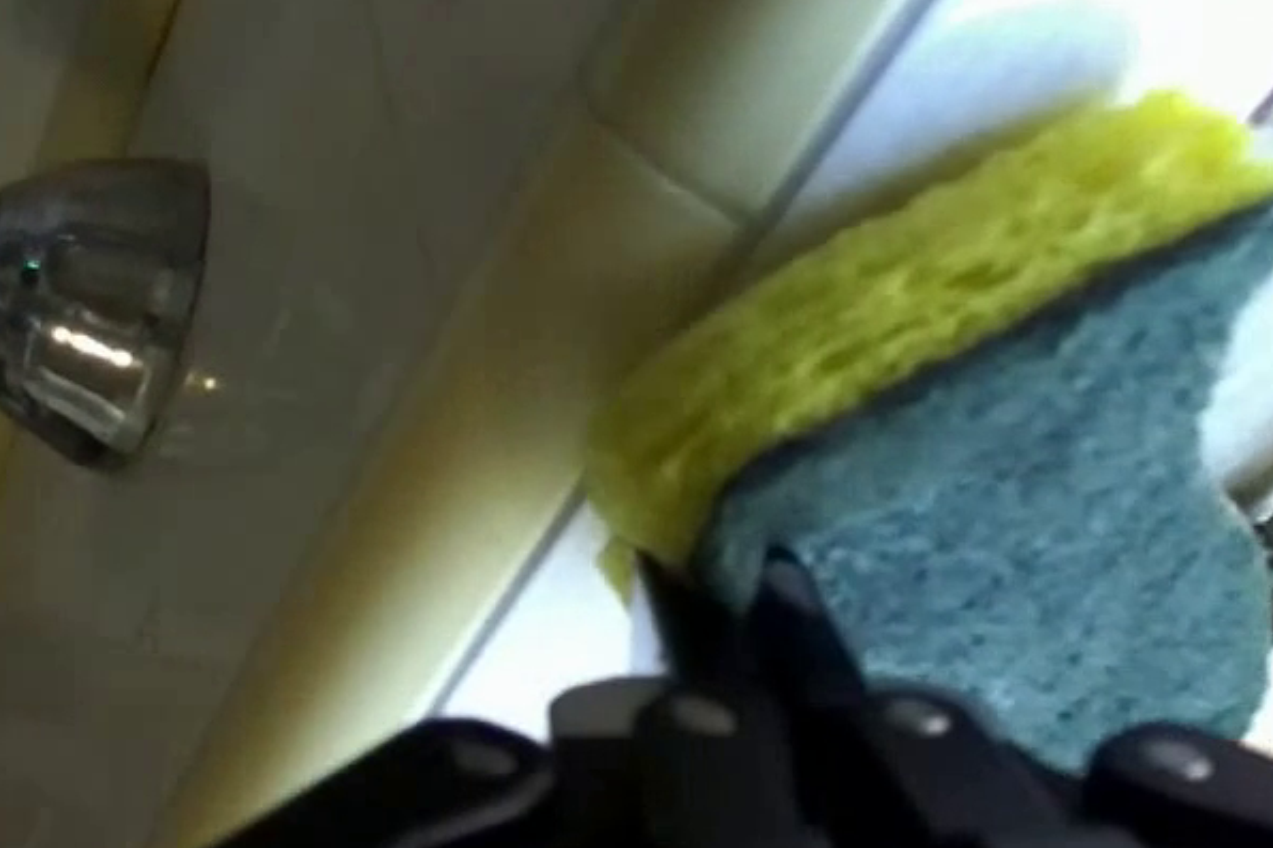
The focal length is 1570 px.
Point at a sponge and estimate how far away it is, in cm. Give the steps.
Location: (1024, 505)
Opposite edges: (611, 391), (1202, 438)
Size in pixels = √((1202 − 611)² + (438 − 391)²) = 593 px
Physical size ≈ 6.1 cm
Depth = focal length × physical size / size in pixels = 1570 × 6.1 / 593 = 16.2 cm
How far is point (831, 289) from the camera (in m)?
0.153
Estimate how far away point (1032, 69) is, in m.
0.159
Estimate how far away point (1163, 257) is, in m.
0.148
